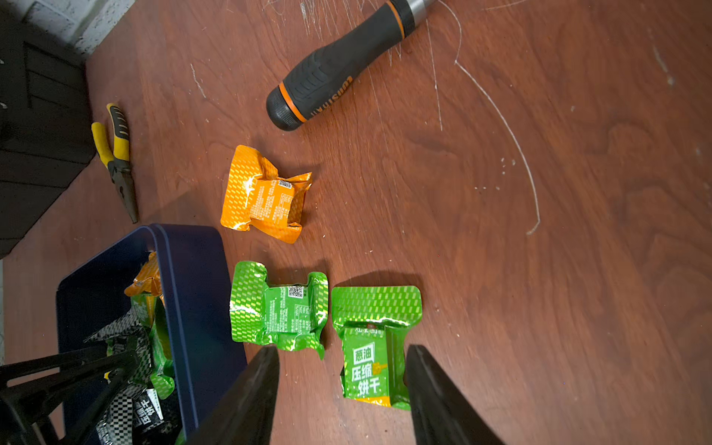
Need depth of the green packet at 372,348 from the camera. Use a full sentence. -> The green packet at 372,348 has a depth from the camera of 15.9 cm.
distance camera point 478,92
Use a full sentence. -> The range from the camera to point 478,92 is 16.5 cm.
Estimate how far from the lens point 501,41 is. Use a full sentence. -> The depth of point 501,41 is 16.3 cm.
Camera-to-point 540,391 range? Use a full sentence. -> Point 540,391 lies at roughly 14.4 cm from the camera.
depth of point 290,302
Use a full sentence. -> Along the camera's viewing axis, point 290,302 is 18.8 cm out.
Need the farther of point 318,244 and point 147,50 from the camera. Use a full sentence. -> Checking point 318,244 against point 147,50, the farther from the camera turns out to be point 147,50.
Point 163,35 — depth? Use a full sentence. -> In camera coordinates, point 163,35 has a depth of 30.8 cm.
